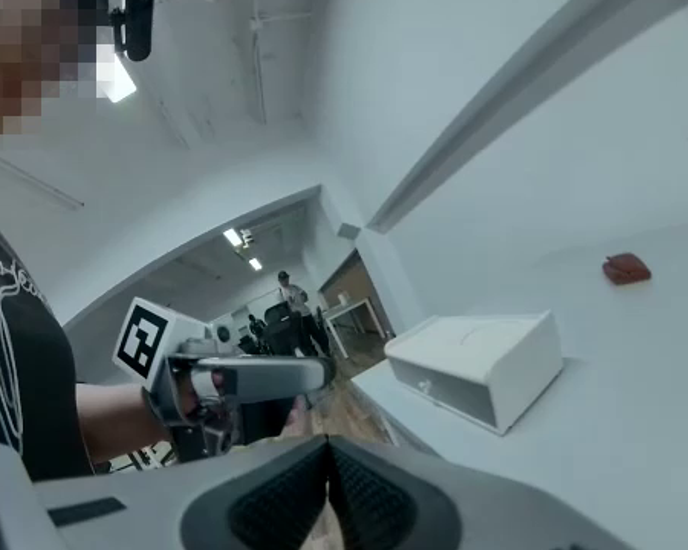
* **depth reading for the surface at [421, 272]:** 7 feet
* **lens-to-surface at [347, 336] distance:** 15 feet
* **the surface at [364, 129] range from camera:** 5 feet
* **distance the surface at [421, 272] to the surface at [347, 336]:** 10 feet
* **distance from camera to the surface at [338, 399]:** 7 feet
* **3D distance between the surface at [288, 341] and the surface at [364, 129]:** 6 feet
* **the surface at [282, 378] compared to the surface at [210, 147], nearer:** The surface at [282, 378]
* **the surface at [288, 341] distance from viewpoint:** 7 feet
